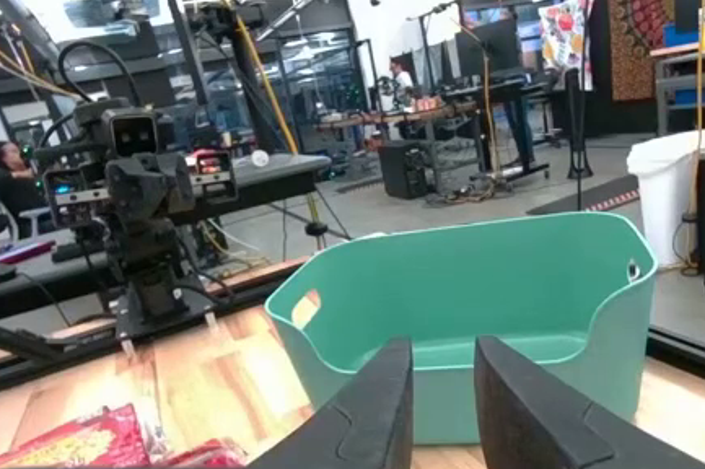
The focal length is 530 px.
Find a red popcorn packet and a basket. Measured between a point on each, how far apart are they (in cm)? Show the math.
Red popcorn packet: pixel (100, 442), depth ≈ 46.1 cm
Basket: pixel (538, 280), depth ≈ 49.0 cm
Gap in the image plane ≈ 41.7 cm
Depth gap = 49.0 - 46.1 = 2.9 cm
Distance = sqrt(gap in the image plane^2 + depth gap^2) = sqrt(41.7^2 + 2.9^2) = 41.8 cm
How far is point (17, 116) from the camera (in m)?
4.447
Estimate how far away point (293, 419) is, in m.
0.460
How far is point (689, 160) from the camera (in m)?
2.288
